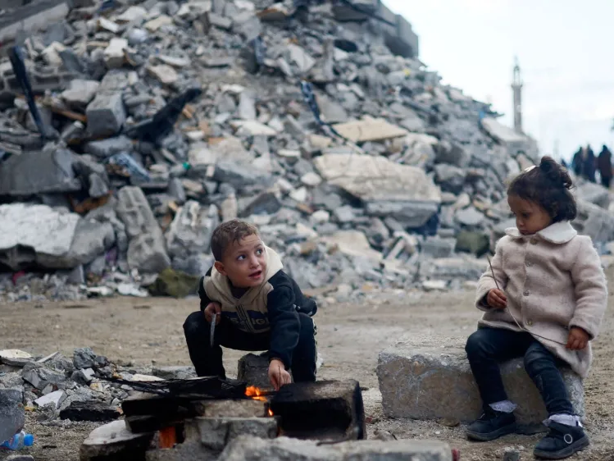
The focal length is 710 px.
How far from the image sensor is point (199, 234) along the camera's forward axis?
1037 centimetres

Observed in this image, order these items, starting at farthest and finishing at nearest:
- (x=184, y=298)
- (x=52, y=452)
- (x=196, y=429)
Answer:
(x=184, y=298)
(x=52, y=452)
(x=196, y=429)

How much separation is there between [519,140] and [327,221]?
6310 millimetres

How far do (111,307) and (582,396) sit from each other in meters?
6.63

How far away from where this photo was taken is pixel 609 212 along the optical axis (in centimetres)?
1309

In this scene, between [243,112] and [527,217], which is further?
[243,112]

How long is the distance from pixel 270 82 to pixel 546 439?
1194cm

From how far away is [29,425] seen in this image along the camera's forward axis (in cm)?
376

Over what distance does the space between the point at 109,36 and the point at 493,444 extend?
1338cm

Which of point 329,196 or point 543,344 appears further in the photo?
point 329,196

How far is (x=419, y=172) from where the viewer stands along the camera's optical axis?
41.2 feet

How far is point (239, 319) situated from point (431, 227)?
9.06m

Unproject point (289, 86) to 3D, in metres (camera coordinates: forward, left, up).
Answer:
(14.16, 0.34, 2.86)

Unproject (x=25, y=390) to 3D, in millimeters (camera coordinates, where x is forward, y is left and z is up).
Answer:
(4280, 1692, -960)

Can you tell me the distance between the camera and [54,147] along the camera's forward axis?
1156 cm

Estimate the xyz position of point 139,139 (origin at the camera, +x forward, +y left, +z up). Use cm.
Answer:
(1215, 285, 155)

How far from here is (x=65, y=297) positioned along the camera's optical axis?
9460 mm

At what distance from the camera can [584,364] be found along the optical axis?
10.9 ft

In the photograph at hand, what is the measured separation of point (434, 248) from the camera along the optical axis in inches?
445

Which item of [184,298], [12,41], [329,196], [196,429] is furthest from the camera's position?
[12,41]

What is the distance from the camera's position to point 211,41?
14.9 m

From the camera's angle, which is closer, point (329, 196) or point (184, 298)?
point (184, 298)

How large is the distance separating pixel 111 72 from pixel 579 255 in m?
11.6
